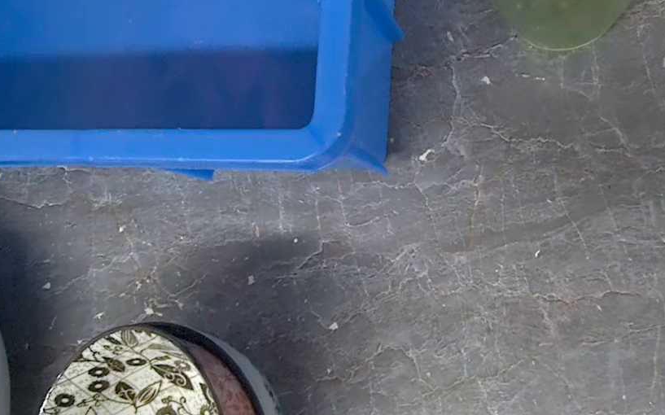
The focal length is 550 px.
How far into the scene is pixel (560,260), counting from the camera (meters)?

0.246 m.

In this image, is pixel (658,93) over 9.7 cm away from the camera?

Yes.

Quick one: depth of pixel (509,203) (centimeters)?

25.8 cm.

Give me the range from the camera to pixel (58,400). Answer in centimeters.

27.3 cm.

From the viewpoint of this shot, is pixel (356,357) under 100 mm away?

No.

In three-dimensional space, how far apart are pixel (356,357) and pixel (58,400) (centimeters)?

13.3 cm.

